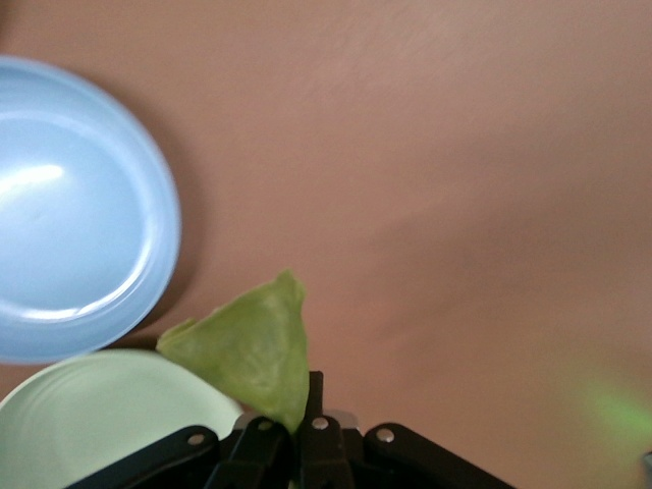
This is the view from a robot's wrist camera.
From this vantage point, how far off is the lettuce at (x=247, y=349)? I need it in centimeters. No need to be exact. About 12 cm from the camera.
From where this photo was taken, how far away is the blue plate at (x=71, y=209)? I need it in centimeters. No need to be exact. The blue plate at (x=71, y=209) sits about 26 cm away.
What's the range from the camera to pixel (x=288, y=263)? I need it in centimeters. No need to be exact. Roughly 30 cm.
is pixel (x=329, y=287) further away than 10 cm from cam yep
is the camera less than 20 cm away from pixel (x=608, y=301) nope
